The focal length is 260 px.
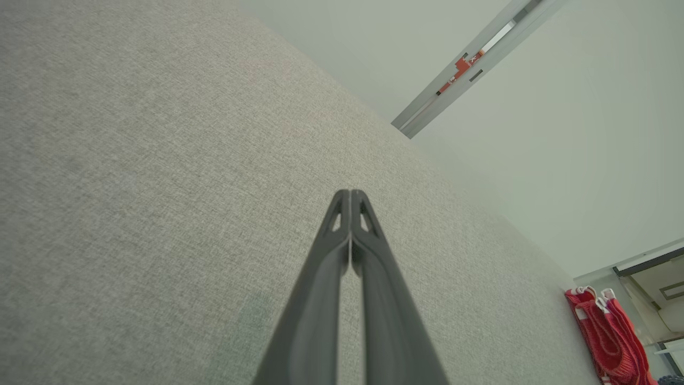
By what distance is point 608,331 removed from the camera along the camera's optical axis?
366mm

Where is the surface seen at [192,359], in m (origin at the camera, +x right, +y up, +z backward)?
(-0.073, -0.086, -0.124)

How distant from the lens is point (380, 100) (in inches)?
28.31

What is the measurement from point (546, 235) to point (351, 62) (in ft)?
2.864

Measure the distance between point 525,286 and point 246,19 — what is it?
532 mm

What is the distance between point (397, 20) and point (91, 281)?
687mm

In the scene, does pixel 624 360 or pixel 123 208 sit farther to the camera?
pixel 624 360

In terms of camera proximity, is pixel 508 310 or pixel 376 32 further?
pixel 376 32

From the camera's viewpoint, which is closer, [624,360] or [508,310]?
[508,310]

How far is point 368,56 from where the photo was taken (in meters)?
0.656

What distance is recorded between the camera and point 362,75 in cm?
68.7

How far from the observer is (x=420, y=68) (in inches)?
25.62

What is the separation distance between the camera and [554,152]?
70.8cm

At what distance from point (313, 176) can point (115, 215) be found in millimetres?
138

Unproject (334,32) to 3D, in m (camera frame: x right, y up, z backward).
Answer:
(-0.018, 0.372, -0.638)

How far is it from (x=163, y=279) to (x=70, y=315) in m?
0.038

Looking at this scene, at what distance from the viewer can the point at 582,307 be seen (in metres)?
0.416

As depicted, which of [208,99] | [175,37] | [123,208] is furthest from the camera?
[175,37]

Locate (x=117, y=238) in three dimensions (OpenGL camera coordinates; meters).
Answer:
(-0.115, -0.028, -0.130)

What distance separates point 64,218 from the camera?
0.122 meters

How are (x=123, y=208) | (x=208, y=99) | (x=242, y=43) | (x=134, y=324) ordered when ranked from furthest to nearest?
(x=242, y=43), (x=208, y=99), (x=123, y=208), (x=134, y=324)

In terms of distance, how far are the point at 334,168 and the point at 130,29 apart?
0.692 feet

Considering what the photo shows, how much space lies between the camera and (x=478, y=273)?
0.991 feet
